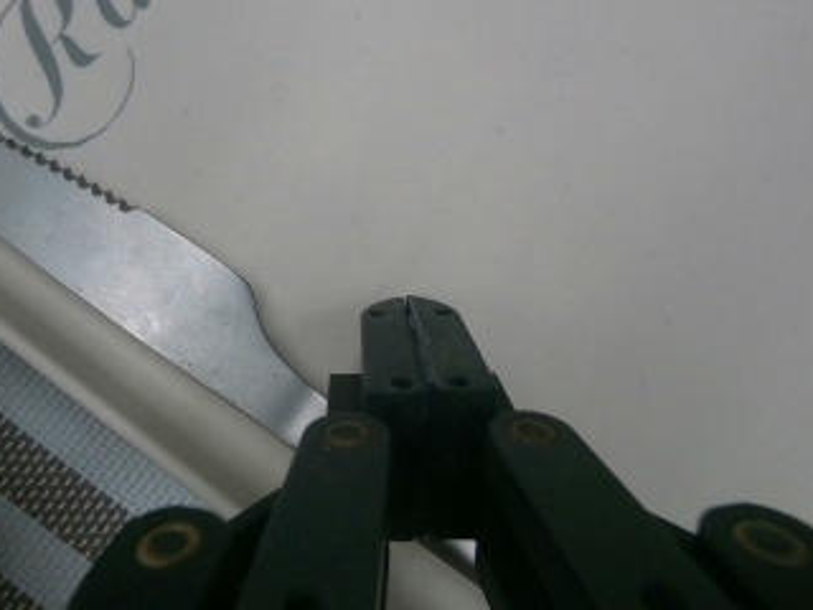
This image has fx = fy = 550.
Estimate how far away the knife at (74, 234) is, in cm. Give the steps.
Physical span ~ 1.9 cm
Endpoints: (48, 274), (104, 192)
Apparent span = sqrt((104 - 48)**2 + (274 - 192)**2) = 99 px
Distance = focal length * physical span / apparent span = 550 * 1.9 / 99 = 10.6 cm
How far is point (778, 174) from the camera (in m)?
0.129
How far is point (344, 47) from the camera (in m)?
0.119
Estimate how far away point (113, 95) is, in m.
0.113
